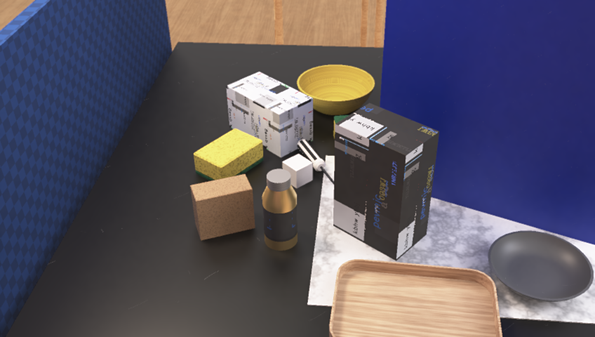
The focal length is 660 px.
[request] What's the distance to the cube at x=299, y=170 from the camera position?
[reply] approximately 95.5 centimetres
[request] Which of the screwdriver at x=313, y=156 and the bowl at x=540, y=266 is at the greater distance from the camera?
[reply] the screwdriver
[request] How far does point x=458, y=198 lie from the point of view of this shot?
[reply] approximately 92.3 centimetres
